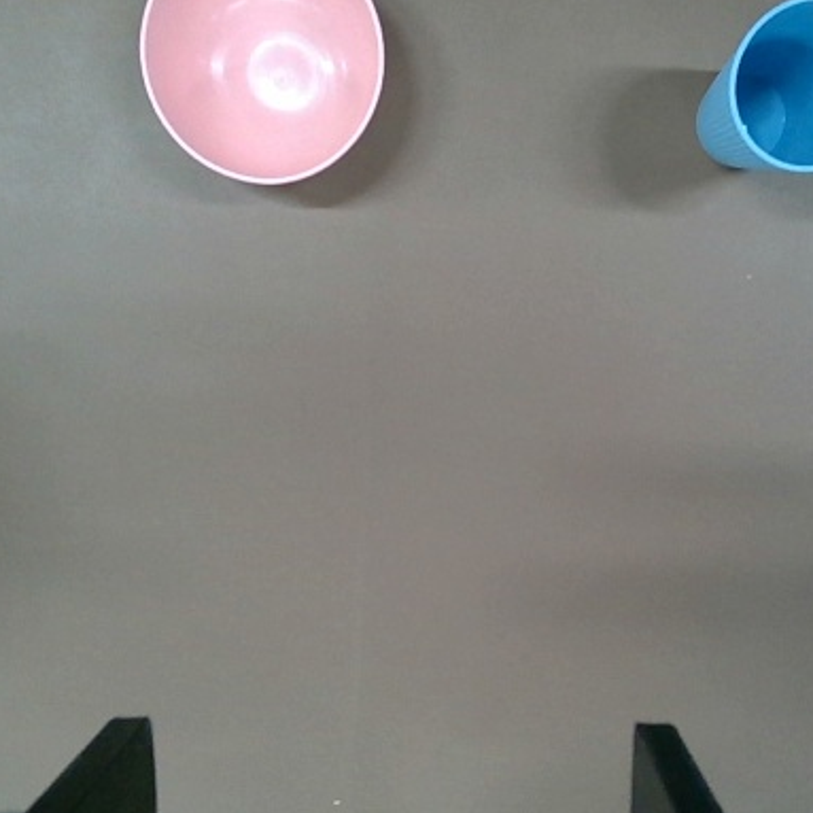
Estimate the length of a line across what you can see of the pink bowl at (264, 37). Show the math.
True size ~ 13.7 cm
Edge pixels: (141, 57), (383, 57)
Apparent size = 383 - 141 = 242 px
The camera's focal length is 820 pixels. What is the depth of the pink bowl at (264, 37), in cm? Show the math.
Distance from the camera = focal length * true size / apparent size = 820 * 13.7 / 242 = 46.4 cm
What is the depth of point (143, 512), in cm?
56.7
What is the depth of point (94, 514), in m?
0.568
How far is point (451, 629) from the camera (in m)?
0.584
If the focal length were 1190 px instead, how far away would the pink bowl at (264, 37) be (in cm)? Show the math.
Distance from the camera = focal length * true size / apparent size = 1190 * 13.7 / 242 = 67.4 cm
